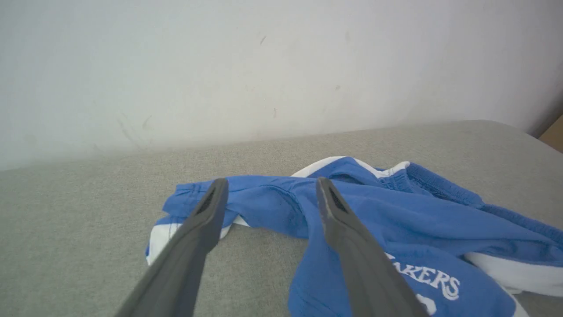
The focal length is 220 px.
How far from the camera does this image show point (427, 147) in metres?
0.370

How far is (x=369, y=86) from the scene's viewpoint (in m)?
0.456

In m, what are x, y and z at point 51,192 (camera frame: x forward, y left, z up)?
(0.233, 0.256, -0.045)

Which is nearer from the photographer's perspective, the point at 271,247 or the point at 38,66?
the point at 271,247

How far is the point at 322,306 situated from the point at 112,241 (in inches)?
7.29

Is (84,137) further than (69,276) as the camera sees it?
Yes

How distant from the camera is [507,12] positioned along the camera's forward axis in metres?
0.427

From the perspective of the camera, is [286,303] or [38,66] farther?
[38,66]

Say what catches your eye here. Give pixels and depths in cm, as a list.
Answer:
- garment [396, 228]: 17.4 cm

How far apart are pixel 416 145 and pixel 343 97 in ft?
0.553

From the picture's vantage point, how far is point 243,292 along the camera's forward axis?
164mm

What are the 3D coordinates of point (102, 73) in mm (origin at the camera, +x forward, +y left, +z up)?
(306, 256, 114)

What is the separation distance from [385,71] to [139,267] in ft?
1.634

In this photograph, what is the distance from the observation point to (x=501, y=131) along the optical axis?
1.592 feet

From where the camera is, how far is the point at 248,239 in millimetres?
200

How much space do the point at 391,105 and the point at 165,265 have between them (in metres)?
0.556

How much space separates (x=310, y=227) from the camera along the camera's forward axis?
0.161 meters

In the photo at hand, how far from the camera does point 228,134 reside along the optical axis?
1.430 ft
